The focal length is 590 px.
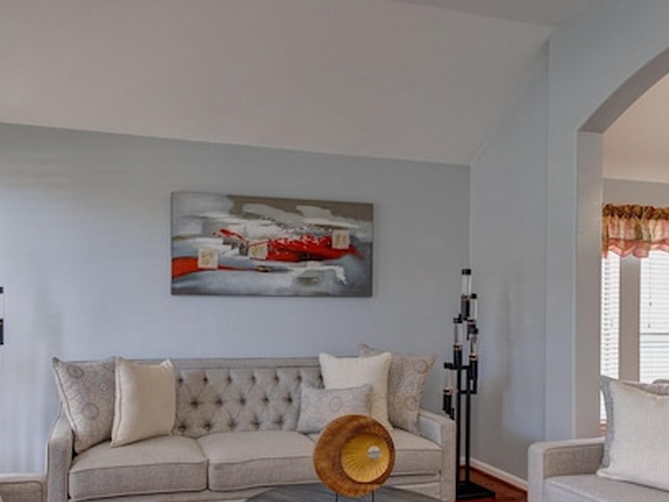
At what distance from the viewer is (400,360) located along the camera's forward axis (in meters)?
3.69

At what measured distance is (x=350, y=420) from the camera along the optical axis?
6.68ft

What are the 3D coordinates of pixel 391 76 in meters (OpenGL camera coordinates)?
(0.34, 1.08, -3.87)

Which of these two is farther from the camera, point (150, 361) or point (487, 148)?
point (487, 148)

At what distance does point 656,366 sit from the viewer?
5366 mm

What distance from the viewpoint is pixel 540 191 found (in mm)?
3960

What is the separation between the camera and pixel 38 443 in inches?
134

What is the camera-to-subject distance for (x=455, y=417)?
158 inches

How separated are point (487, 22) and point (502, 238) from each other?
1418 millimetres

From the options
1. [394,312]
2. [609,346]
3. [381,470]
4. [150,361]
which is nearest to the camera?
[381,470]

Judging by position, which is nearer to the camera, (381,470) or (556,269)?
(381,470)

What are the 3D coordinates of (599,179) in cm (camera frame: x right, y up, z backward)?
(151, 39, -366)

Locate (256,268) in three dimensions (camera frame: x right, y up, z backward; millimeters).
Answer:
(-539, -123, -3983)

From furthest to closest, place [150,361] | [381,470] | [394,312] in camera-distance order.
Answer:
1. [394,312]
2. [150,361]
3. [381,470]

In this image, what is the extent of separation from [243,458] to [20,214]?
207cm

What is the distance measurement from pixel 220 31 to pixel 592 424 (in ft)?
10.1

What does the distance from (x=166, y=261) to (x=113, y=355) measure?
699 mm

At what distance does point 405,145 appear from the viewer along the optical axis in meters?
4.41

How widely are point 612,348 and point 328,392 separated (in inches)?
116

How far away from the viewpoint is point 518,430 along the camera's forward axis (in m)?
4.02

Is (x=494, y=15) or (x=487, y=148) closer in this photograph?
(x=494, y=15)

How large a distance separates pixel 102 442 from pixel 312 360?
1440mm

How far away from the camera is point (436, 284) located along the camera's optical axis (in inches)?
179
